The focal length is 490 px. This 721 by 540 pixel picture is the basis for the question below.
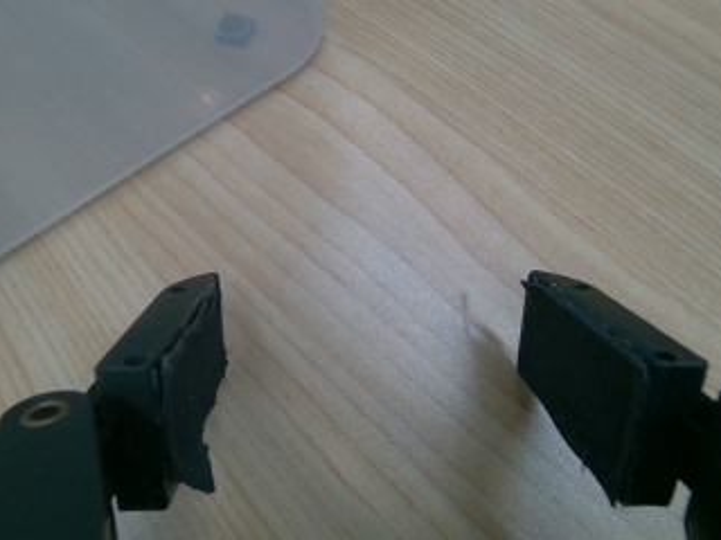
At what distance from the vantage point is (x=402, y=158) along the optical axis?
0.133 m

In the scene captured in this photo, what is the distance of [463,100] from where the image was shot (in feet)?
0.473

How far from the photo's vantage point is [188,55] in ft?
0.470

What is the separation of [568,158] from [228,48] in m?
0.104

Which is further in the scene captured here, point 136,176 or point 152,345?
point 136,176

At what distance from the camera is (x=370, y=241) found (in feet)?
0.395

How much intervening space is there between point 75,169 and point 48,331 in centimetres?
4.4

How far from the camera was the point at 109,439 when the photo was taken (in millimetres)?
61

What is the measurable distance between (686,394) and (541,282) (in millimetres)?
28

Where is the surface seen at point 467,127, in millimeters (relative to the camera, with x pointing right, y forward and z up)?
(30, 140, 40)

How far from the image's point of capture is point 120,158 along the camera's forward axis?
0.125m

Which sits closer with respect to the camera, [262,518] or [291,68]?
[262,518]

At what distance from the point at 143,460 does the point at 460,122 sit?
11.7 centimetres

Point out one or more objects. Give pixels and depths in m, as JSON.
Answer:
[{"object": "box", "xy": [23, 124], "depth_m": 0.127}]

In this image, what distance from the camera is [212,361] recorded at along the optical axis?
0.082m

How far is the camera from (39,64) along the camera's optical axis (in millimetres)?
137

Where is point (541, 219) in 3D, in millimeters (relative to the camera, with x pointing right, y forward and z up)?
(46, 128, 13)

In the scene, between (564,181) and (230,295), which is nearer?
(230,295)
